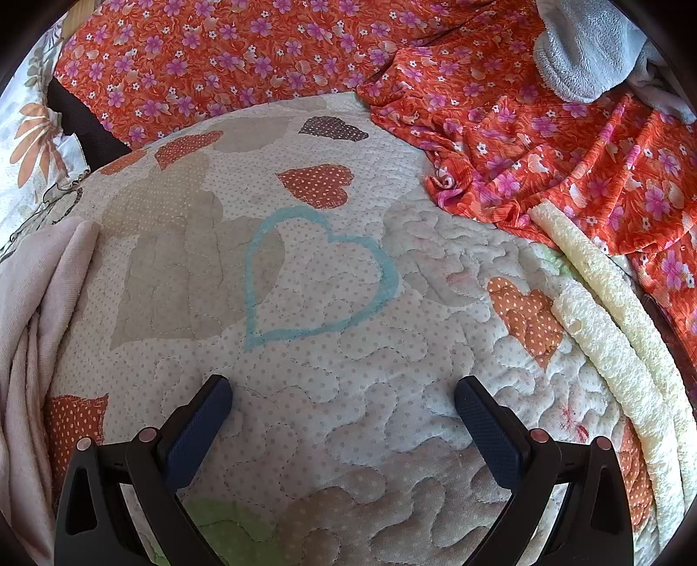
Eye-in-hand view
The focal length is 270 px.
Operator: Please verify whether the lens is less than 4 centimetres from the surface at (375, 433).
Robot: No
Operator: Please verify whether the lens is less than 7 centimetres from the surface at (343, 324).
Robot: No
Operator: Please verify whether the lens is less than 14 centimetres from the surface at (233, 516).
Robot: Yes
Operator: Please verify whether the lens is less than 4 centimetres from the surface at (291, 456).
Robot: No
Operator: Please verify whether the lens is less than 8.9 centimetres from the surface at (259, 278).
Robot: No
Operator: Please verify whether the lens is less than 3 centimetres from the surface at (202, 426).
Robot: No
